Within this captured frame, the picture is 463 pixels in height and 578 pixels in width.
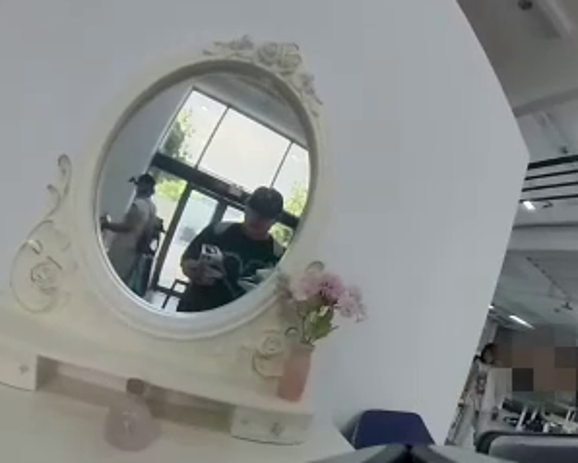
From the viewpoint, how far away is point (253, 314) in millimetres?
662

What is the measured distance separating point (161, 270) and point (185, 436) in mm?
348

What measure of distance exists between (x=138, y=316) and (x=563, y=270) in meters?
4.589

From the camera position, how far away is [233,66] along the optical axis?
70.7 cm

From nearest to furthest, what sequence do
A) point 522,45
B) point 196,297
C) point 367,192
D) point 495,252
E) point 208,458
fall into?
point 208,458, point 196,297, point 367,192, point 495,252, point 522,45

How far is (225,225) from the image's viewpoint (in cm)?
71.7

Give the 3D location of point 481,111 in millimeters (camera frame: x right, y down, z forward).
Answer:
(692, -510, 965)

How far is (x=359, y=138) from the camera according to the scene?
2.561 feet

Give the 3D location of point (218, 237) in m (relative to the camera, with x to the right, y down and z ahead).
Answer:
(-0.162, 0.011, 0.709)

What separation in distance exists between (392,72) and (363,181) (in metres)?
0.363

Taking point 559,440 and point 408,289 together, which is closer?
point 559,440

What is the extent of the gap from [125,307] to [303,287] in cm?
36.8

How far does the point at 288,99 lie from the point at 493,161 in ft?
2.679

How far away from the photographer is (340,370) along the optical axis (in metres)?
0.732

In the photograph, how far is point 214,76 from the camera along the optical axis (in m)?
0.719

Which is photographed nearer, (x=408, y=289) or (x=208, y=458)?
(x=208, y=458)

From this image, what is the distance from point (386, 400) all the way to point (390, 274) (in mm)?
408

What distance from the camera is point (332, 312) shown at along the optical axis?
0.609 meters

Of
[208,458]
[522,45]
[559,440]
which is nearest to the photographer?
[559,440]

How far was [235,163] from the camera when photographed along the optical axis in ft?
2.403

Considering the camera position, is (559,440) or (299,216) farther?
(299,216)

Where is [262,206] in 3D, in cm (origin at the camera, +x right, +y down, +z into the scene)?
(-6.2, -6.0, 73.8)

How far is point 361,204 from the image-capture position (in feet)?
2.538
